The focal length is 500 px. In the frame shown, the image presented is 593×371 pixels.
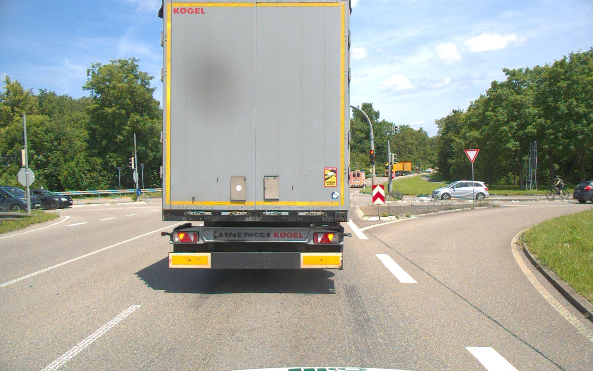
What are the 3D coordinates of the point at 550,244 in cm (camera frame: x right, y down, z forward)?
(510, 121, 1022)

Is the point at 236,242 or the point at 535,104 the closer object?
the point at 236,242

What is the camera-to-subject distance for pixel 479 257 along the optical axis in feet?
33.4

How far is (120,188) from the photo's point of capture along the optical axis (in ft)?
182

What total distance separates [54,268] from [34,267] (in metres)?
0.43

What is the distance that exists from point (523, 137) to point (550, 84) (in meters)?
5.98

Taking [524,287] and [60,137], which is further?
[60,137]

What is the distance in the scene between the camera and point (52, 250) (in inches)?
453

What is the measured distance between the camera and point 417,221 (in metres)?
19.0

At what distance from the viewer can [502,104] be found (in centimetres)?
5154

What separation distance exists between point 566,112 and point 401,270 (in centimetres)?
4612

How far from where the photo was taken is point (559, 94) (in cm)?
4945

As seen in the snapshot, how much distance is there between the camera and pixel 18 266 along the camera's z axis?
945cm

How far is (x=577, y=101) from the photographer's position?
56.0 meters

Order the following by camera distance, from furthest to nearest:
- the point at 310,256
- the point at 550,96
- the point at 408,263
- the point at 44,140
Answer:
the point at 44,140 → the point at 550,96 → the point at 408,263 → the point at 310,256

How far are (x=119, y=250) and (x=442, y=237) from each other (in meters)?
8.46

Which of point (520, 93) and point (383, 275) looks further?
point (520, 93)

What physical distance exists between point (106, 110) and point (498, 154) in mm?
42108

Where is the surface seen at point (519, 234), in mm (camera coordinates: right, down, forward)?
(6448, 1458, 14712)

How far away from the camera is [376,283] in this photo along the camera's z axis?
754cm

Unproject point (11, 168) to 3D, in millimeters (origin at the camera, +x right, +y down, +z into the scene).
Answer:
(-34344, -1581, 59020)

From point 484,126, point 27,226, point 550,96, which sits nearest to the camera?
point 27,226

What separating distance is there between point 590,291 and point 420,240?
22.2ft
